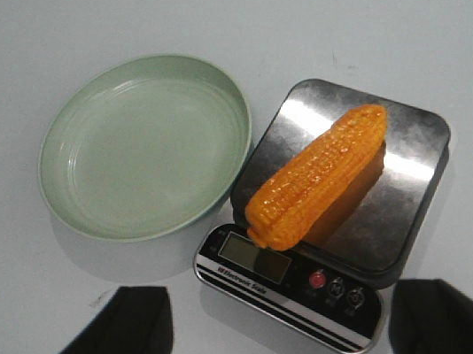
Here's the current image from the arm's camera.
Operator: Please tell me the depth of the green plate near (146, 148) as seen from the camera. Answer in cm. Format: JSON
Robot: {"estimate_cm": 41.1}
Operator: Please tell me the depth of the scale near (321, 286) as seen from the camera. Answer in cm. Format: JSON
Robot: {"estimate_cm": 31.3}
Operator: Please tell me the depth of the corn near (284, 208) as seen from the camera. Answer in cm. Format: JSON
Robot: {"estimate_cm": 28.5}
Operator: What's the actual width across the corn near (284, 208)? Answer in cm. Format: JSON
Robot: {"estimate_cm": 4.1}
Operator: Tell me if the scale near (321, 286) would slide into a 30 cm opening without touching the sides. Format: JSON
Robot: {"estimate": true}
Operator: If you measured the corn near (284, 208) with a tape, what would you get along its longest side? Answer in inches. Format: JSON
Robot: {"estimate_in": 5.2}
